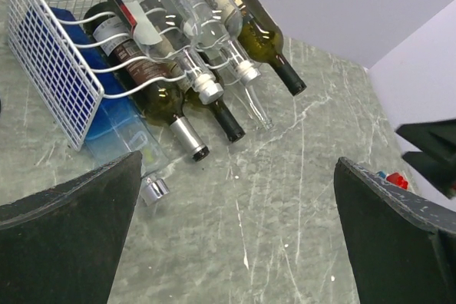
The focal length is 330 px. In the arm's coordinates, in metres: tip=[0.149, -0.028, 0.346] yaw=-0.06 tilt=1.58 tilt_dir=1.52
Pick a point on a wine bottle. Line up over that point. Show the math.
Wine bottle: pixel (236, 130)
Going straight down, the gripper lands at: (77, 297)
Gap right in the picture ~ 0.160 m
Gap up in the picture ~ 0.272 m
Picture right, in the arm's axes = (cos(yaw), sin(yaw)) = (cos(-0.06), sin(-0.06)) = (0.998, -0.060)
Picture up, in the arm's axes = (-sin(yaw), cos(yaw)) = (0.060, 0.998)
Move = gap right * picture right + gap up * picture up = 0.160 * (0.998, -0.060) + 0.272 * (0.060, 0.998) = (0.176, 0.262) m
Target = tip + move = (0.149, -0.028) + (0.176, 0.262) = (0.325, 0.234) m
Distance to move = sqrt(0.176**2 + 0.262**2) = 0.316 m
Already lined up (within 0.02 m)? 0.316 >= 0.02, so no
